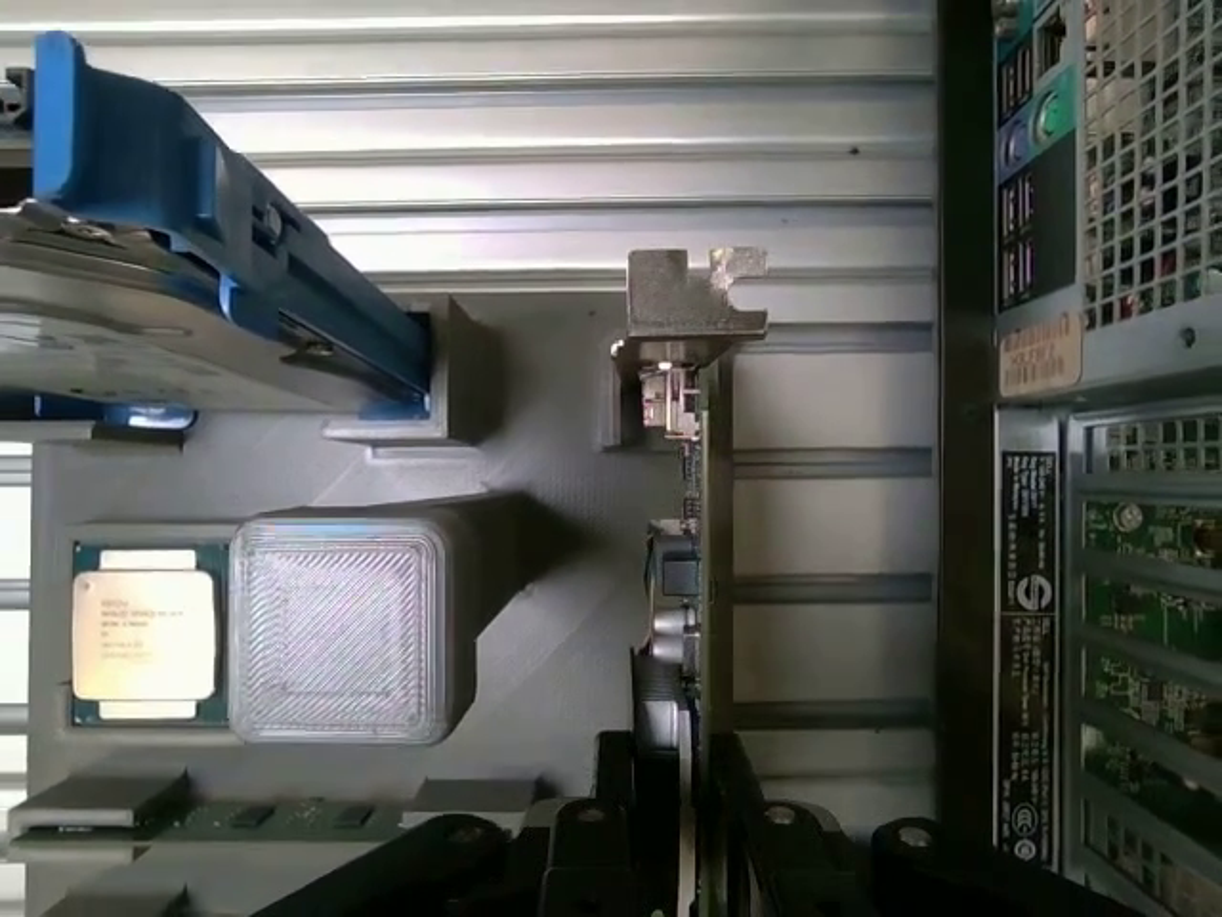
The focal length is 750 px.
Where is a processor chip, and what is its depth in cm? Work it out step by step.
Pixel: (142, 621)
Opposite edges: (145, 570), (145, 700)
Apparent size = 700 − 570 = 130 px
True size ≈ 3.7 cm
Depth = focal length × true size ÷ apparent size = 750 × 3.7 ÷ 130 = 21.3 cm
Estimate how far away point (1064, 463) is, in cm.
21.4
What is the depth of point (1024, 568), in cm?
21.4
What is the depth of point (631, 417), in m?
0.196
